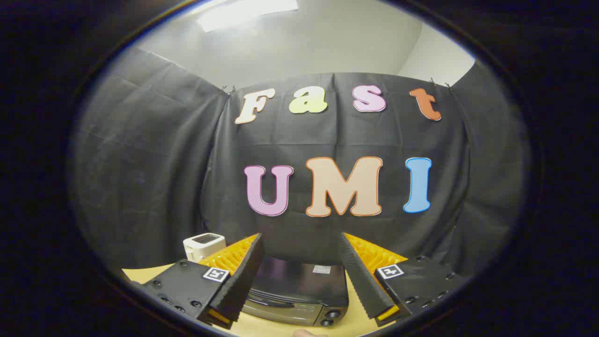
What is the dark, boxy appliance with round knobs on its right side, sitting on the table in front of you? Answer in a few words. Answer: A toaster oven
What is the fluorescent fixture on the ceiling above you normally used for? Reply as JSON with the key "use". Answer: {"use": "lighting the room"}
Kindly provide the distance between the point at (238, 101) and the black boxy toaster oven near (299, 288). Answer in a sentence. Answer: From the point at (238, 101) to the black boxy toaster oven near (299, 288) it is 50.6 in.
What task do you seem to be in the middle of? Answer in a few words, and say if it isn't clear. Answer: Unclear; perhaps about to use the toaster oven
